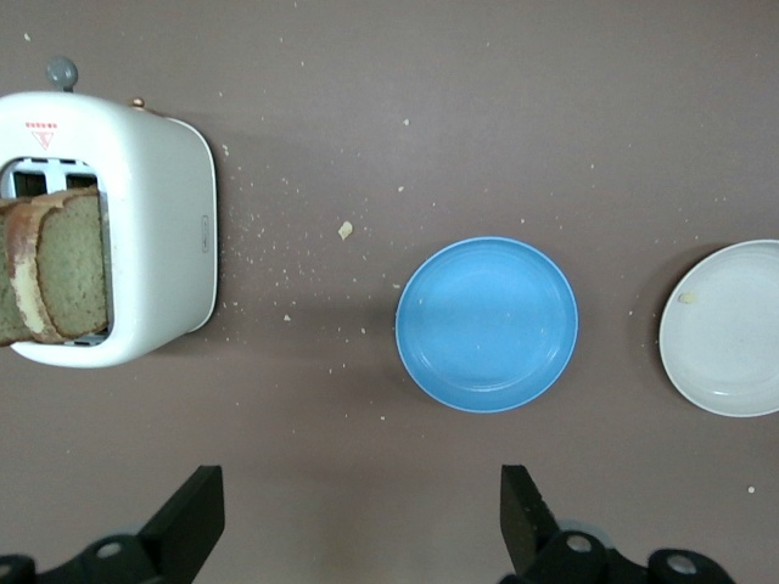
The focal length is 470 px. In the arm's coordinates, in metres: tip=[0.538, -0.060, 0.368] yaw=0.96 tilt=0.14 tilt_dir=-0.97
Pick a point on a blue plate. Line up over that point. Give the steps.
Blue plate: pixel (485, 319)
Spot straight below the gripper: (400, 279)
Error right in the image ≈ 0.095 m
Error up in the image ≈ -0.046 m
Image right, in the arm's axes = (cos(yaw), sin(yaw)) = (cos(0.96), sin(0.96)) = (0.574, 0.819)
Image up, in the arm's axes = (-sin(yaw), cos(yaw)) = (-0.819, 0.574)
Move = error right × image right + error up × image up = 0.095 × (0.574, 0.819) + (-0.046) × (-0.819, 0.574) = (0.092, 0.051) m
Target = tip + move = (0.538, -0.060) + (0.092, 0.051) = (0.630, -0.009) m
Length of the move = √(0.092² + 0.051²) = 0.105 m
Lined up already (within 0.02 m)? 0.105 ≥ 0.02, so no
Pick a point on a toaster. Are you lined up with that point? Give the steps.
Toaster: pixel (147, 161)
Spot straight below the gripper: (400, 279)
Error right in the image ≈ -0.199 m
Error up in the image ≈ 0.124 m
Image right, in the arm's axes = (cos(yaw), sin(yaw)) = (cos(0.96), sin(0.96)) = (0.574, 0.819)
Image up, in the arm's axes = (-sin(yaw), cos(yaw)) = (-0.819, 0.574)
Move = error right × image right + error up × image up = -0.199 × (0.574, 0.819) + 0.124 × (-0.819, 0.574) = (-0.216, -0.092) m
Target = tip + move = (0.538, -0.060) + (-0.216, -0.092) = (0.322, -0.152) m
Length of the move = √((-0.216)² + (-0.092)²) = 0.235 m
Lined up (within 0.02 m)? 0.235 ≥ 0.02, so no
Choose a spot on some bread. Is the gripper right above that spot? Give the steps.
Bread: pixel (52, 234)
Spot straight below the gripper: (400, 279)
Error right in the image ≈ -0.230 m
Error up in the image ≈ 0.072 m
Image right, in the arm's axes = (cos(yaw), sin(yaw)) = (cos(0.96), sin(0.96)) = (0.574, 0.819)
Image up, in the arm's axes = (-sin(yaw), cos(yaw)) = (-0.819, 0.574)
Move = error right × image right + error up × image up = -0.230 × (0.574, 0.819) + 0.072 × (-0.819, 0.574) = (-0.191, -0.147) m
Target = tip + move = (0.538, -0.060) + (-0.191, -0.147) = (0.347, -0.207) m
Length of the move = √((-0.191)² + (-0.147)²) = 0.241 m
Lined up (within 0.02 m)? 0.241 ≥ 0.02, so no
